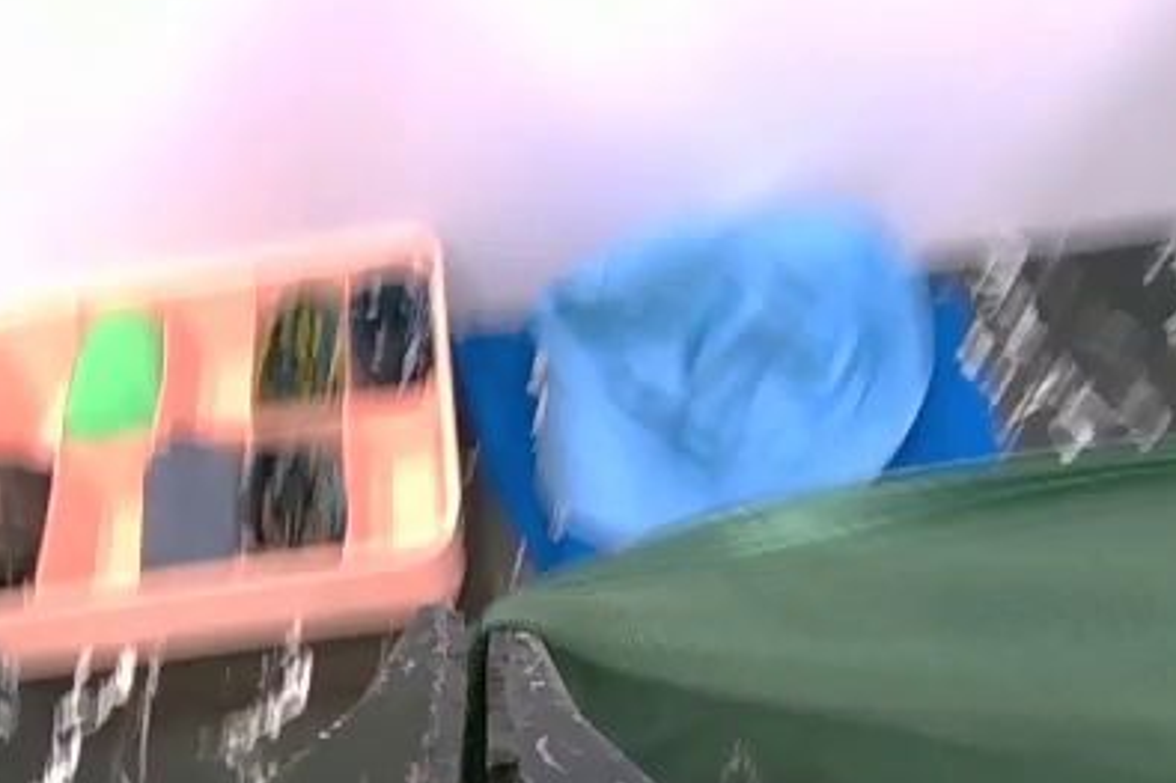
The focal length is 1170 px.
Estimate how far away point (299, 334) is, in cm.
73.9
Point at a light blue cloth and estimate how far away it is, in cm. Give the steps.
Position in the image: (742, 358)
Edge pixels: (542, 415), (928, 313)
Apparent size = √((928 − 542)² + (415 − 313)²) = 399 px
Real size ≈ 23.4 cm
Distance = focal length × real size / apparent size = 1170 × 23.4 / 399 = 68.6 cm
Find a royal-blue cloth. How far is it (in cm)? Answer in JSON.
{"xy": [954, 430], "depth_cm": 68.0}
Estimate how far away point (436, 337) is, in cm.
69.7
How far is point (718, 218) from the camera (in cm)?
74.0
